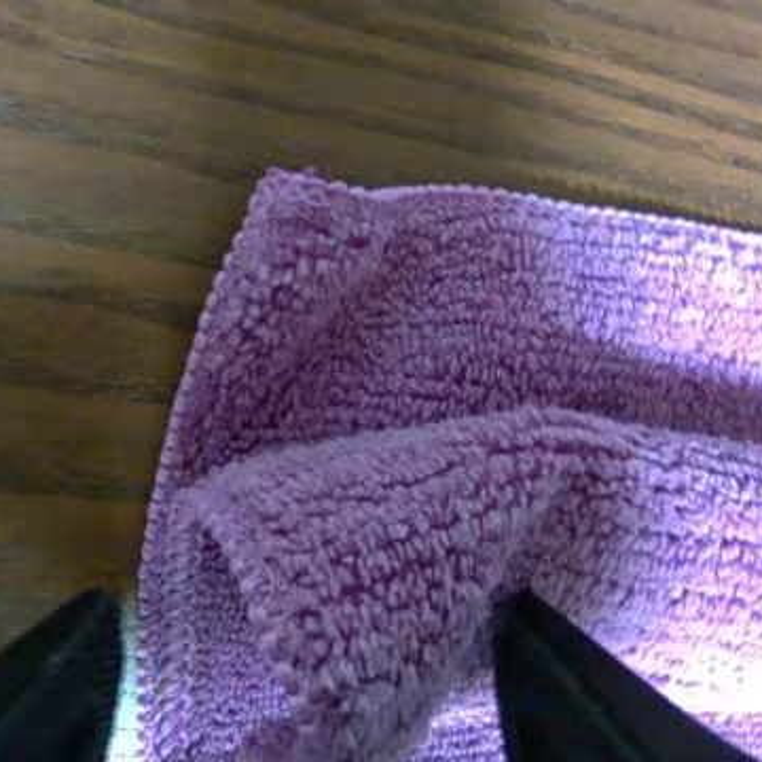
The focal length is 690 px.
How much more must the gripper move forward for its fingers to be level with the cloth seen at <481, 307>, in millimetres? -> 28 mm
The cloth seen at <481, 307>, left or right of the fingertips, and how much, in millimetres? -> Right: 28 mm
